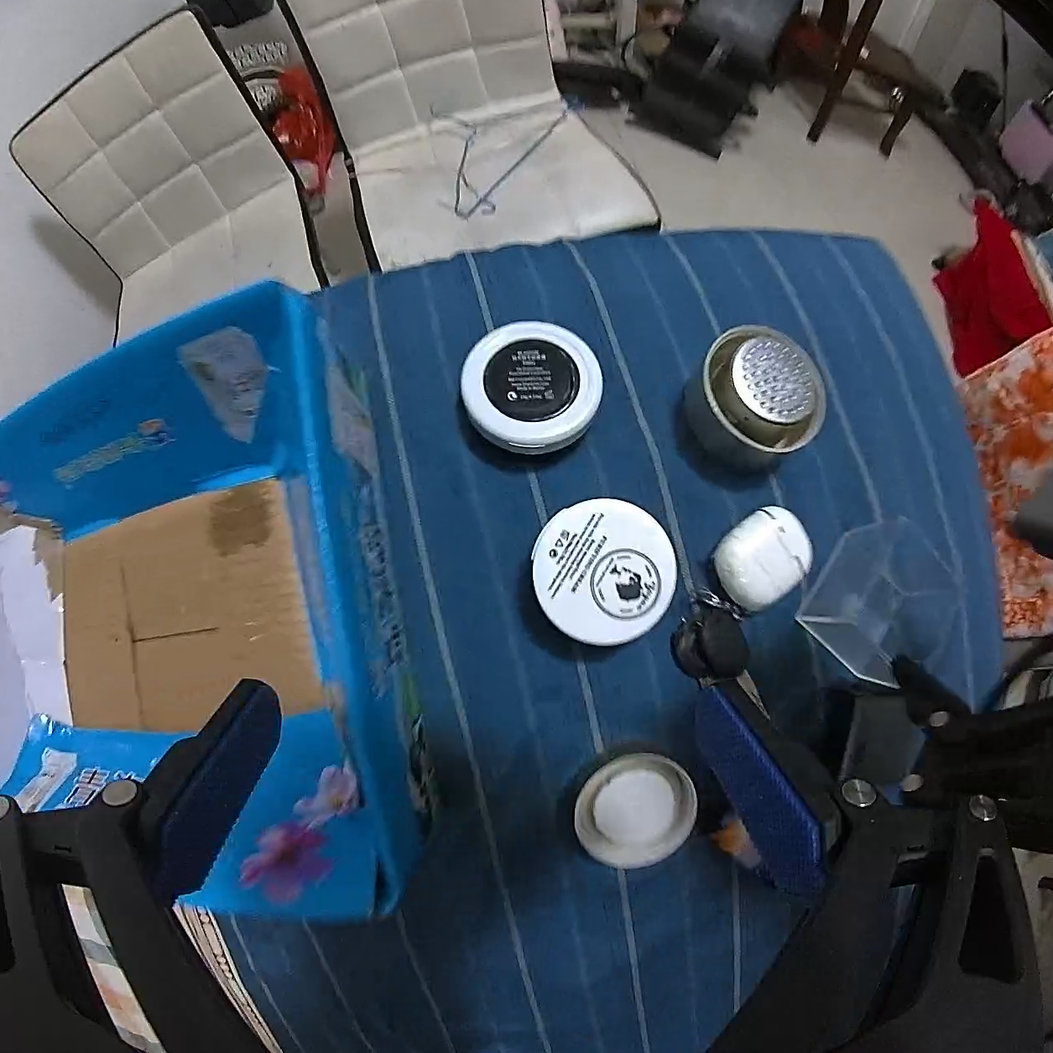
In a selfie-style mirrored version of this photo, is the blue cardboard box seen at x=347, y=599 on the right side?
yes
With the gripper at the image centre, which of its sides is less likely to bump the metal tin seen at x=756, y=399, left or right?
left
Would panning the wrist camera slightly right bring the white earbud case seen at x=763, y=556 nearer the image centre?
yes
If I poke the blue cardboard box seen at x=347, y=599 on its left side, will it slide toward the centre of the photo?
yes
